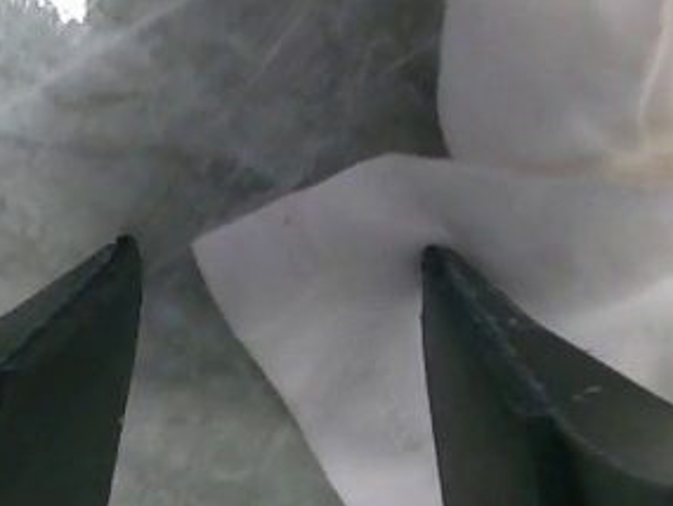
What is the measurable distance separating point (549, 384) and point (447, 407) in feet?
0.090

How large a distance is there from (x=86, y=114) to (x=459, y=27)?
0.191ft

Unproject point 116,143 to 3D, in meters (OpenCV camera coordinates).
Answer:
(-0.034, -0.017, 0.142)

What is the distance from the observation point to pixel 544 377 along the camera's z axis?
94mm

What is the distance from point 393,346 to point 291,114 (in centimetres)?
4.5

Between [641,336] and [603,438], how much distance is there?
8.2cm

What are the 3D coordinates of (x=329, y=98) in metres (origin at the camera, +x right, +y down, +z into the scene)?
(-0.001, -0.024, 0.140)

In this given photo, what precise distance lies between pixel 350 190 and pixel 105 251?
39 millimetres

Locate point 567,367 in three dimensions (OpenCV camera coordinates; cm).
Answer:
(2.4, 1.1, 9.7)

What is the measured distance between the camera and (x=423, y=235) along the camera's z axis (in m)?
0.150

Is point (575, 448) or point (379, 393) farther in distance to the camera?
point (379, 393)

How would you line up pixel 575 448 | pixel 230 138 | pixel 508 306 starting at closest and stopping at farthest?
pixel 575 448
pixel 508 306
pixel 230 138

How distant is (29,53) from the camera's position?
0.135 metres

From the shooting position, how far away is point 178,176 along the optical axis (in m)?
0.146

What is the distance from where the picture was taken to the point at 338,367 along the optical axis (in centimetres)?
16.4

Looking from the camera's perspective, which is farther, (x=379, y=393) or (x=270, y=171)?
(x=379, y=393)

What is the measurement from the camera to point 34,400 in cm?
9.5

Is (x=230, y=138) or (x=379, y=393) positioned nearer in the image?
(x=230, y=138)

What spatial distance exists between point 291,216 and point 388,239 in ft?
0.053

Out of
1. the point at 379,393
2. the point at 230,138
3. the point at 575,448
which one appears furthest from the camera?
the point at 379,393

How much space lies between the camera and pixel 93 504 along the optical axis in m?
0.120

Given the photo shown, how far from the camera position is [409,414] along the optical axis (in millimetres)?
169

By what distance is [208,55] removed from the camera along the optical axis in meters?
0.136
